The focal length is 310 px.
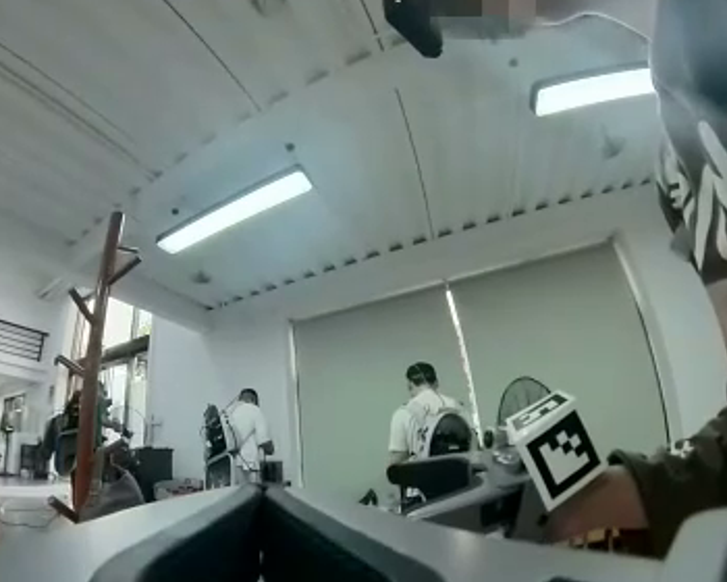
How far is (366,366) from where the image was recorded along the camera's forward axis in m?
3.209

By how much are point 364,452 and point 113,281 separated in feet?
9.593

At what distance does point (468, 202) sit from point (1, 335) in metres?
8.154

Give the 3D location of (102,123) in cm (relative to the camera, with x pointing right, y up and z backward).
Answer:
(-138.1, 104.8, -130.3)

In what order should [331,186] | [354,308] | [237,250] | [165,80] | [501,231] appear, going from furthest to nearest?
[354,308], [501,231], [237,250], [331,186], [165,80]

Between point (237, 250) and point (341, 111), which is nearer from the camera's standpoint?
point (341, 111)

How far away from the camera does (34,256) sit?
1.636m

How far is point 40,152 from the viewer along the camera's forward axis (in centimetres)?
122.7

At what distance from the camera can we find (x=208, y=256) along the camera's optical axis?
8.991 ft

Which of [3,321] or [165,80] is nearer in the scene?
[165,80]

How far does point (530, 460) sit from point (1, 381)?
8.258 m

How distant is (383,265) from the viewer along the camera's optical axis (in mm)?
3324

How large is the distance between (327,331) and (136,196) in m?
2.322

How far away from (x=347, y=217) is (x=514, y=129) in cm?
139.4

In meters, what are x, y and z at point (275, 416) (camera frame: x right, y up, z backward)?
(-0.885, -1.339, -3.064)

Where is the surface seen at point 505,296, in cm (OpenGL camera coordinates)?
(137.7, -2.8, -313.4)

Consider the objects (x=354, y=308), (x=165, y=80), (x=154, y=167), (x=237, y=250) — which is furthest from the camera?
(x=354, y=308)

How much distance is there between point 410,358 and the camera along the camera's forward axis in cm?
314.0

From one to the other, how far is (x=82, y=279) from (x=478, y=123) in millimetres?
3408

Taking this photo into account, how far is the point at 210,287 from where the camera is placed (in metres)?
3.257

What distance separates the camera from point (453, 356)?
3042 mm

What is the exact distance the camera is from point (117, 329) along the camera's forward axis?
13.714 ft
